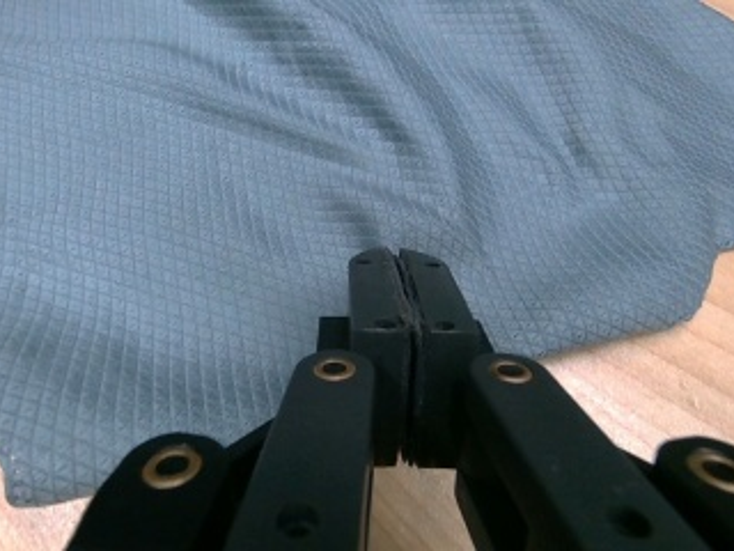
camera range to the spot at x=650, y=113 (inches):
5.8
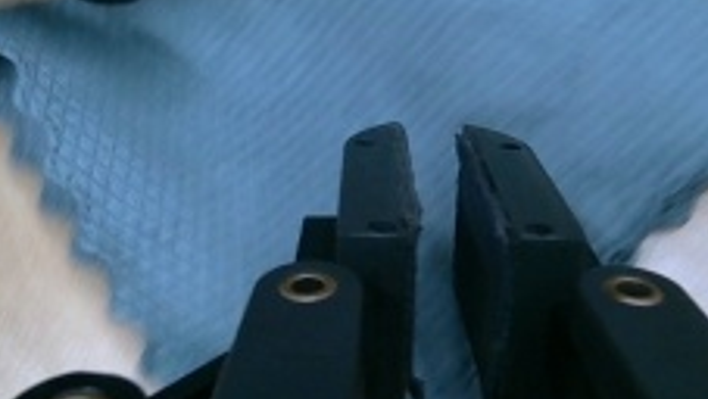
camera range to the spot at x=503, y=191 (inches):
3.1
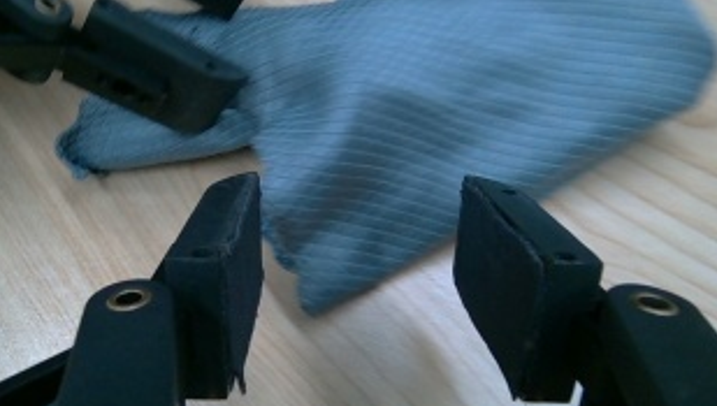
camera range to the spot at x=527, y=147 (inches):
4.7
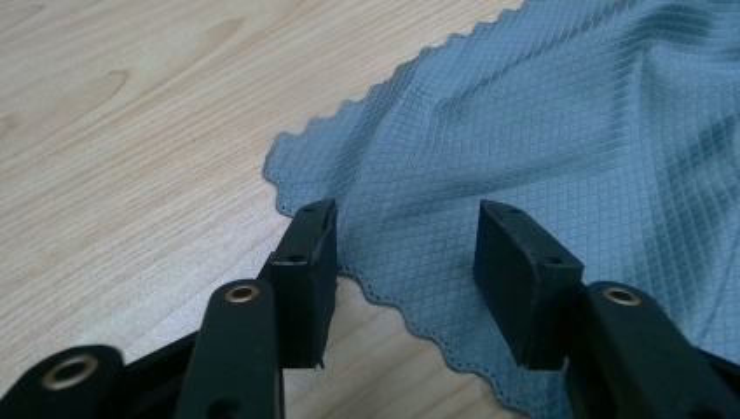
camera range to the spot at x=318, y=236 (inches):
3.1
